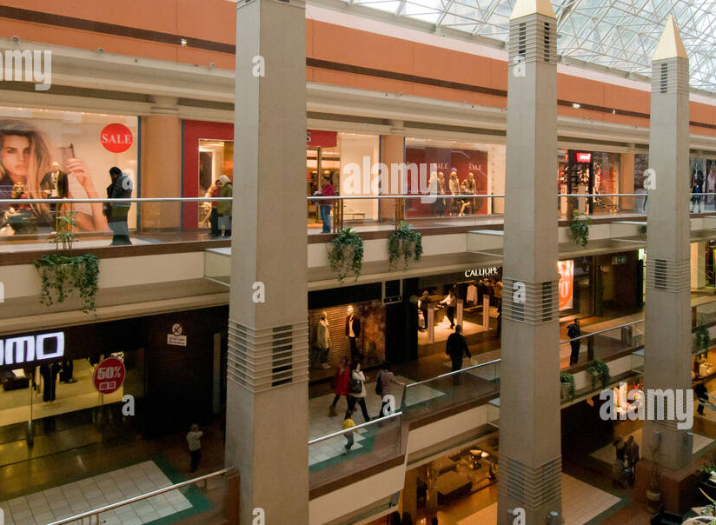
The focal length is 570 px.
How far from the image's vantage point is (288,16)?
9.41 meters

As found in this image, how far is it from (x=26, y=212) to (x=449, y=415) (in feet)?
34.1

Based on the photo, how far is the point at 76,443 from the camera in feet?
43.3

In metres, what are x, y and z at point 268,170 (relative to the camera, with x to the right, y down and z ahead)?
(-1.44, -1.50, 9.33)

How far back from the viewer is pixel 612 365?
19.2m

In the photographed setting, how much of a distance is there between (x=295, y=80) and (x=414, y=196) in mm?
6119

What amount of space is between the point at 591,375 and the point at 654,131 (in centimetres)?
892

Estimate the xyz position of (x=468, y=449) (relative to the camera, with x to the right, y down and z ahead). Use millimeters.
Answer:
(3670, 6072, 19116)

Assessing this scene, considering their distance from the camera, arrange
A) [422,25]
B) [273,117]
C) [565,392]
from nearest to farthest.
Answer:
[273,117], [565,392], [422,25]

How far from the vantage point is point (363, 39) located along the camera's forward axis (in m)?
19.2

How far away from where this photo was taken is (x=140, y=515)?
9.03 meters

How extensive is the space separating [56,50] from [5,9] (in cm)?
125

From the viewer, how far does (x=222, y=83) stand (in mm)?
16043

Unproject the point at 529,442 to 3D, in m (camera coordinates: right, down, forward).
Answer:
(4.32, 4.47, 14.49)

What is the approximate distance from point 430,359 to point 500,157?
36.6 ft

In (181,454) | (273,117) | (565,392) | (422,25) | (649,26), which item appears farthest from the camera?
(649,26)

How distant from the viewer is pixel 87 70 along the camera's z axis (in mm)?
14174

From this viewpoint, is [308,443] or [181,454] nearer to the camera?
[308,443]

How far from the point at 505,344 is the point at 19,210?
1132cm

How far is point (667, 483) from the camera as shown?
1820 cm

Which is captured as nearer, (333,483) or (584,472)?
(333,483)

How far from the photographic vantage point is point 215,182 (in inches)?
646

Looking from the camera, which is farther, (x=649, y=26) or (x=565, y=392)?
(x=649, y=26)
